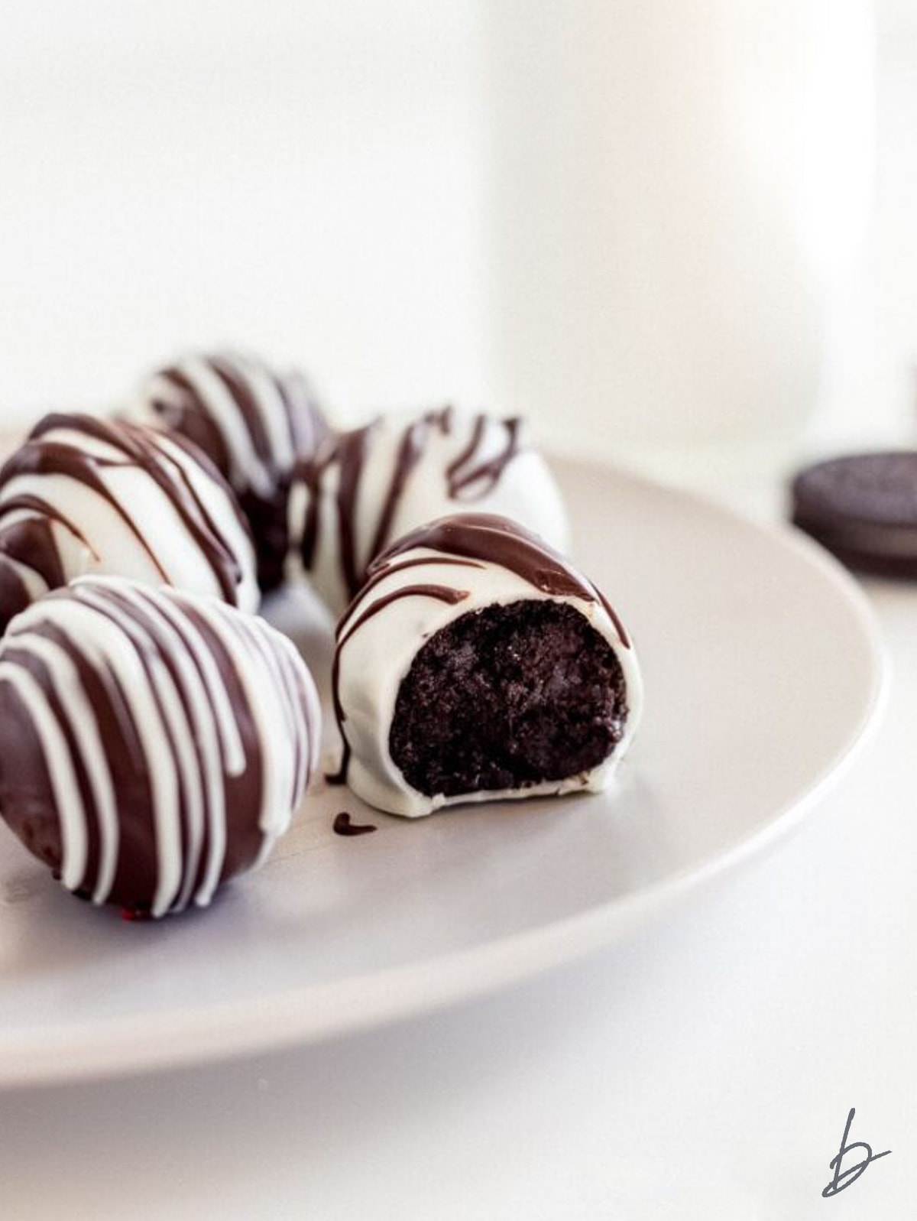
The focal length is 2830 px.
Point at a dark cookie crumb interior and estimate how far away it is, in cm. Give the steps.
Position in the image: (508, 701)
Opposite edges: (388, 742), (618, 662)
Apparent size = sqrt((618 - 388)^2 + (742 - 662)^2) = 244 px
Physical size ≈ 2.7 cm
Distance = focal length * physical size / apparent size = 2830 * 2.7 / 244 = 31.3 cm
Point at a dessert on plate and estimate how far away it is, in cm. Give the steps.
Position in the image: (479, 672)
Opposite edges: (332, 679), (635, 664)
Apparent size = sqrt((635 - 332)^2 + (679 - 664)^2) = 303 px
Physical size ≈ 3.4 cm
Distance = focal length * physical size / apparent size = 2830 * 3.4 / 303 = 31.8 cm
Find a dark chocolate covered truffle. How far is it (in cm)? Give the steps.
Position in the image: (242, 435)
Opposite edges: (193, 354), (281, 579)
Apparent size = sqrt((281 - 193)^2 + (579 - 354)^2) = 242 px
Physical size ≈ 3.3 cm
Distance = focal length * physical size / apparent size = 2830 * 3.3 / 242 = 38.6 cm
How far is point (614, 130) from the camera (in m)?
0.438
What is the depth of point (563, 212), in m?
0.450
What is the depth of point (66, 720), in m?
0.289
